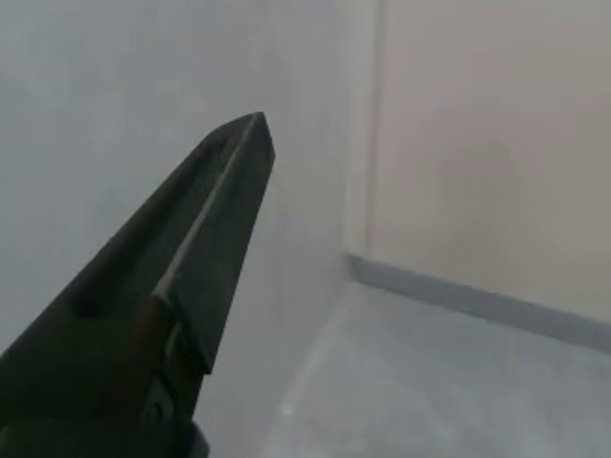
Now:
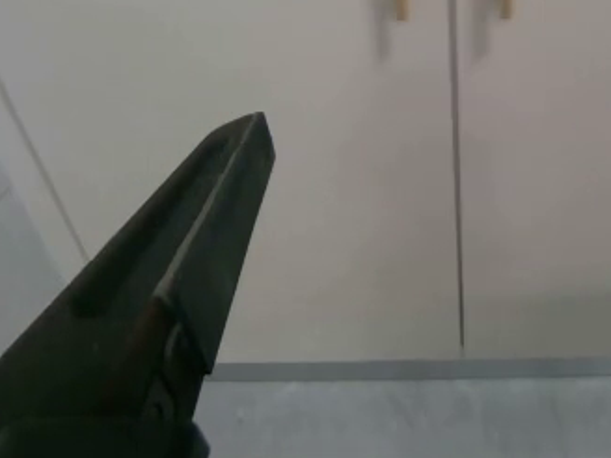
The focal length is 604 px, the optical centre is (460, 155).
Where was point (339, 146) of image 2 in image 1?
[606, 123]
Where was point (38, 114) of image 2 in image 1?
[400, 49]
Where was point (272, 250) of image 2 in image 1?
[519, 191]
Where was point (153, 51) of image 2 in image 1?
[504, 24]
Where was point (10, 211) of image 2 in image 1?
[350, 112]
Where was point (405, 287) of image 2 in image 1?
[606, 248]
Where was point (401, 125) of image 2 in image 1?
out of view
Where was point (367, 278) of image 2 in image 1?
[580, 233]
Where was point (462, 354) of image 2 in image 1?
out of view
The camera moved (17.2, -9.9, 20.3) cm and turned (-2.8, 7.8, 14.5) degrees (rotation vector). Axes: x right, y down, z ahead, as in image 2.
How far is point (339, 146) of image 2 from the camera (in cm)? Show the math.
Same point in image 1: (606, 123)
Lens distortion: small
Corrected for the turn = (606, 123) rotated by (2.8, -7.8, -14.5) degrees = (507, 70)
Shift in x = 507 - 339 = 168 px
Pixels from centre = 507 - 460 = 47 px
Depth = (focal length * move right - pixels from centre * move ahead) / shift = (604 * 17.2 - 47 * 20.3) / 168 = (10388.8 - 954.1) / 168 = 9434.7 / 168 = 56.2 cm
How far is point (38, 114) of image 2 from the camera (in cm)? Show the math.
Same point in image 1: (400, 49)
Lens distortion: too large to triangulate
Depth ~ 54.1 cm
